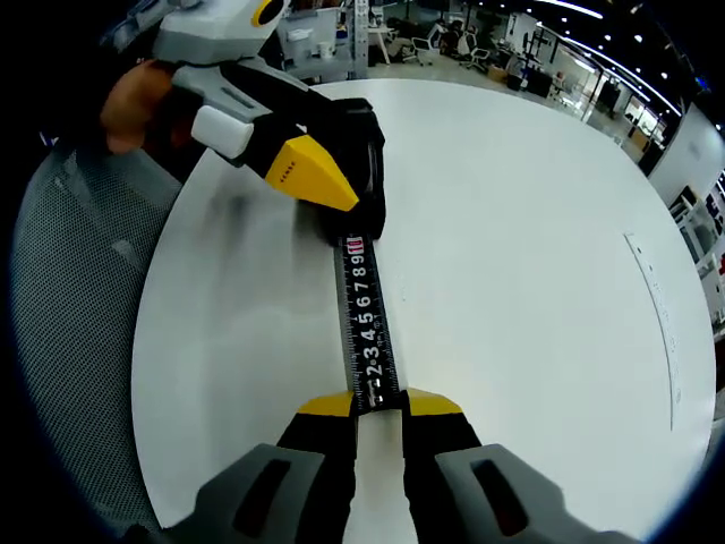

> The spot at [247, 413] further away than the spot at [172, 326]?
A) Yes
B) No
B
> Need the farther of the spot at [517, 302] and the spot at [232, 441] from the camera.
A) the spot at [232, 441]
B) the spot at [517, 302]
B
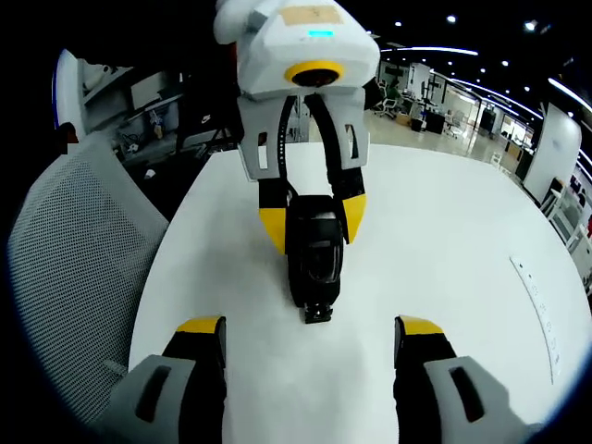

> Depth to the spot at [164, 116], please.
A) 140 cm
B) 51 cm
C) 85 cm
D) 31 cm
C
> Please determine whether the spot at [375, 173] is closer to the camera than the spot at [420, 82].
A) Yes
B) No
A
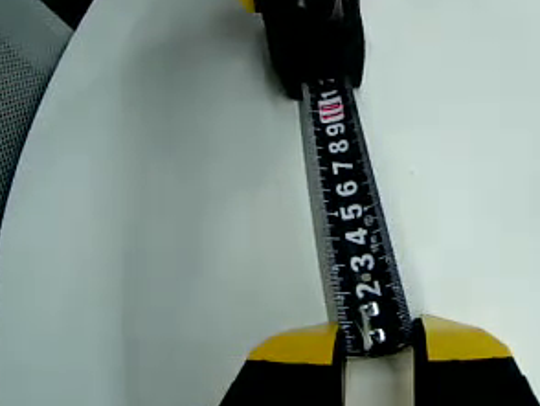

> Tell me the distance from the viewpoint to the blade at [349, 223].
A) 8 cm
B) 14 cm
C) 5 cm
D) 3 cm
B
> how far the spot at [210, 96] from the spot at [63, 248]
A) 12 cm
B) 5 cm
A
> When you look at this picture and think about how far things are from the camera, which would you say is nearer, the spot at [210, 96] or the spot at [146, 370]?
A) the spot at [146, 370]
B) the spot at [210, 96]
A
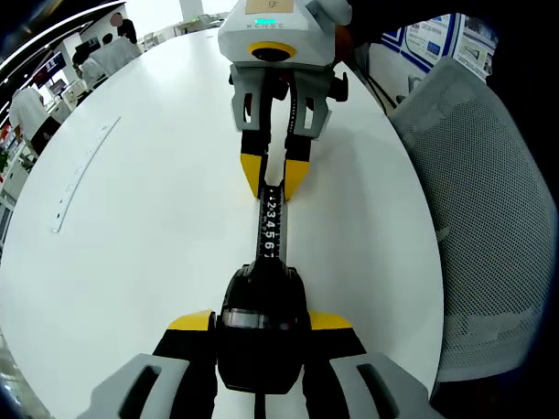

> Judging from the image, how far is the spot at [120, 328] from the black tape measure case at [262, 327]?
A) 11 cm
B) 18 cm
B
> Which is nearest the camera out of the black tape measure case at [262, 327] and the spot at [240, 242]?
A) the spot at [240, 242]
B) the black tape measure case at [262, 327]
B
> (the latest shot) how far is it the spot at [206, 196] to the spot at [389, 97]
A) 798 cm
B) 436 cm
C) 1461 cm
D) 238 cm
D
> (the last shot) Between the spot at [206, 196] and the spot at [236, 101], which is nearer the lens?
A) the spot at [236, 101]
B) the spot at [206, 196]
A
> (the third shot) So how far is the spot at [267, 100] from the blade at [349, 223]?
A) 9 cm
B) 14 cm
A
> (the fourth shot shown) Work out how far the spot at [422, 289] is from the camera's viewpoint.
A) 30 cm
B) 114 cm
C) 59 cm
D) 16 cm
D
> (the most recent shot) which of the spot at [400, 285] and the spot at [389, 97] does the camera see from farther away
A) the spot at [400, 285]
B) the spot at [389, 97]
B
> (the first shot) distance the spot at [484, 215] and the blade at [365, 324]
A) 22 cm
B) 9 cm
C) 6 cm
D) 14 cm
D
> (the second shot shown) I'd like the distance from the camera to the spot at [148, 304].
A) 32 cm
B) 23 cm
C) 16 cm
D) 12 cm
C
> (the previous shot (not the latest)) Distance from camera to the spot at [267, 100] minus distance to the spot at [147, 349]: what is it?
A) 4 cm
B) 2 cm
A
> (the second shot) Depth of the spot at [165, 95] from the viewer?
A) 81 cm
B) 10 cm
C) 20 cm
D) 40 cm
A
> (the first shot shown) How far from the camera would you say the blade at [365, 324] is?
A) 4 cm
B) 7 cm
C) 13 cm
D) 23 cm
C
